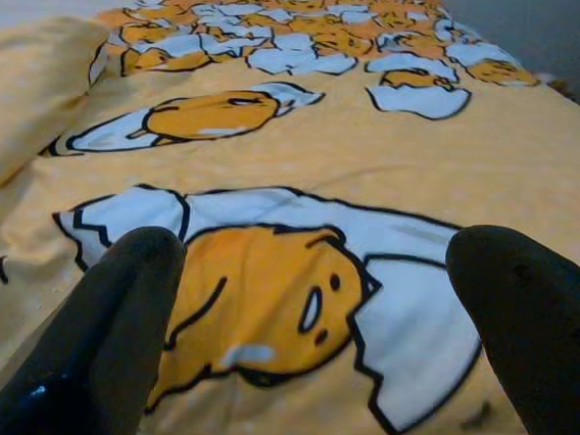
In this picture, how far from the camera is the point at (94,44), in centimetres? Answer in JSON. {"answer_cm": 46.0}
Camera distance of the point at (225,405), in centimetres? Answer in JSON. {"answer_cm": 26.9}
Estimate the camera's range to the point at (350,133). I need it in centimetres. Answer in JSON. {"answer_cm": 42.1}
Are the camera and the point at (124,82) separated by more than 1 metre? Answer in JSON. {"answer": false}
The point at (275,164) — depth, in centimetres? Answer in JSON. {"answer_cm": 36.9}
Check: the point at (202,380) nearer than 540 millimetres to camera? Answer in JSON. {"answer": true}
